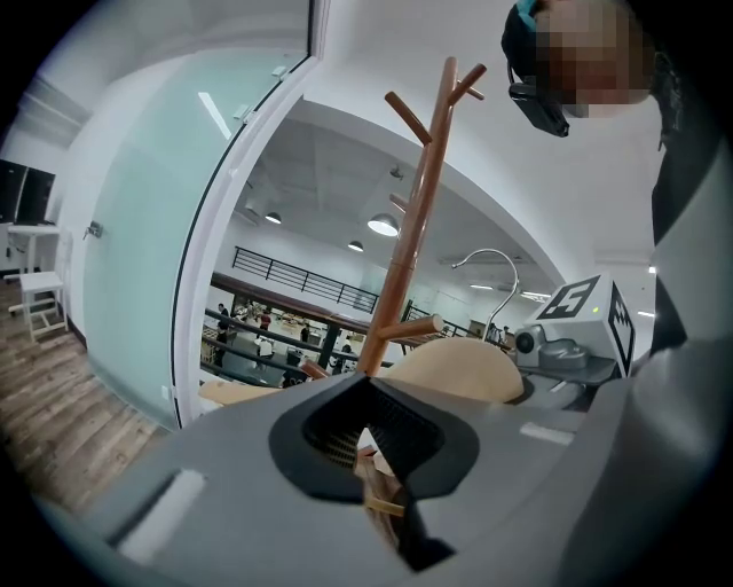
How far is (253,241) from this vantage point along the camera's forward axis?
18.520 feet

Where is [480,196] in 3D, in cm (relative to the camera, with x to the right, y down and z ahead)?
(92.1, -76.1, 113.6)

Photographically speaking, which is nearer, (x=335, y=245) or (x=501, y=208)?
(x=501, y=208)

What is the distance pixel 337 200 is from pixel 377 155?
98.06 inches

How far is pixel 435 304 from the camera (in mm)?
7025

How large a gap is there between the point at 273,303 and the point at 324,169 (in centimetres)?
404.6

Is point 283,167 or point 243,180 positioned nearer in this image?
point 243,180

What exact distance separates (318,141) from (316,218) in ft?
10.77

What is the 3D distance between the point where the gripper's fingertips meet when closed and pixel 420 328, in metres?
0.07

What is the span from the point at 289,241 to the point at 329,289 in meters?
2.33

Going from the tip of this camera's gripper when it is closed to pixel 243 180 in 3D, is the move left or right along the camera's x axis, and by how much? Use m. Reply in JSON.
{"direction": "left", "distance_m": 0.611}

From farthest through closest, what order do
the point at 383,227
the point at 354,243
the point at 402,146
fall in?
1. the point at 354,243
2. the point at 383,227
3. the point at 402,146

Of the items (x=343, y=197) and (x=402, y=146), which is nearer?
(x=402, y=146)

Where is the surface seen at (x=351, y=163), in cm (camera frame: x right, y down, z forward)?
(-30.7, -270.2, 315.6)

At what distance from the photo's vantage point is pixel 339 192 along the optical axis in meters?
4.47

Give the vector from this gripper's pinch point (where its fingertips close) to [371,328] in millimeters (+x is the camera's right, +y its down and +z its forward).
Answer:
(0, -3, 122)

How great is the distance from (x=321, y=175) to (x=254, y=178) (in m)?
1.62

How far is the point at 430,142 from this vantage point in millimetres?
198

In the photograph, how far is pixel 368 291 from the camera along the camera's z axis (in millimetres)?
6696

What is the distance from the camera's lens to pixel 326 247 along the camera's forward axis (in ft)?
20.36

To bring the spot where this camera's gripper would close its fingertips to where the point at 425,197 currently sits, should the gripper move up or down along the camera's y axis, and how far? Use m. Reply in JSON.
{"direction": "up", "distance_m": 0.178}

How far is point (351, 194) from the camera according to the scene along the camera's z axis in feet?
14.50

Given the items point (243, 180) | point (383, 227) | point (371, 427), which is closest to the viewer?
point (371, 427)

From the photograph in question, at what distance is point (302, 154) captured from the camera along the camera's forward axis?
3.15m

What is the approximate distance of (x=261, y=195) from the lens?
3396 mm

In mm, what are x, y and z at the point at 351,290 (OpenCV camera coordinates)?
(-560, -27, 6591)

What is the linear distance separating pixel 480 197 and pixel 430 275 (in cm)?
586.9
